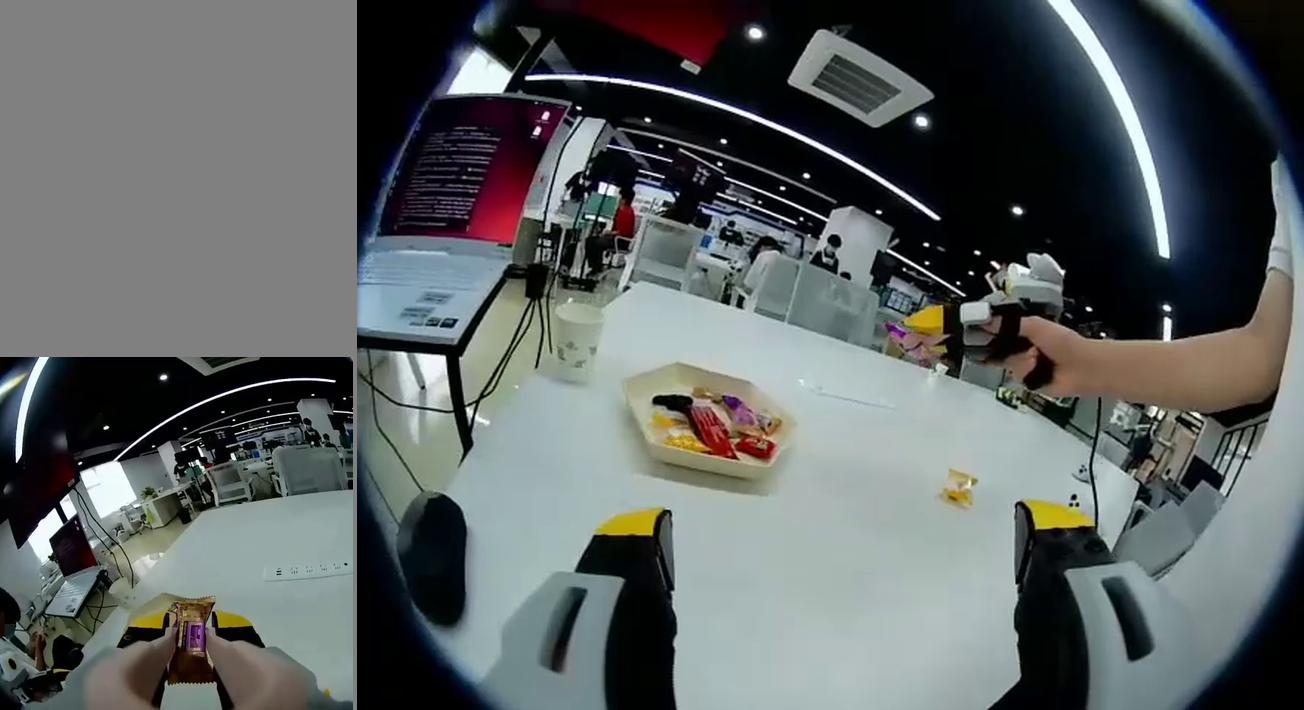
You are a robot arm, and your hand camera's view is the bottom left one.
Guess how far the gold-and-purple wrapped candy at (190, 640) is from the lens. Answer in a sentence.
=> It's roughly 0.08m from the lens.
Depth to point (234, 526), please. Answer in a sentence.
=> The depth is 0.66m.
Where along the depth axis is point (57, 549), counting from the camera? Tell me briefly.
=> Roughly 0.62m.
